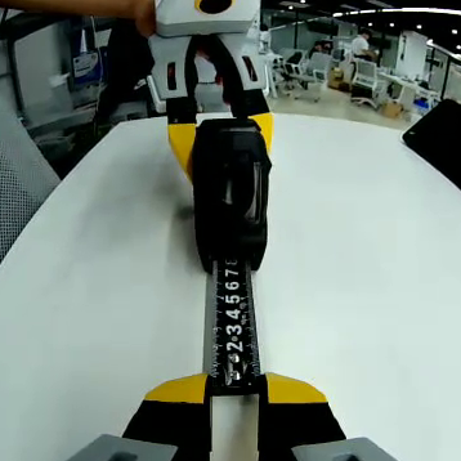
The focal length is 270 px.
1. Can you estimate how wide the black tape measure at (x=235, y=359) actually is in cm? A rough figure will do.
approximately 2 cm
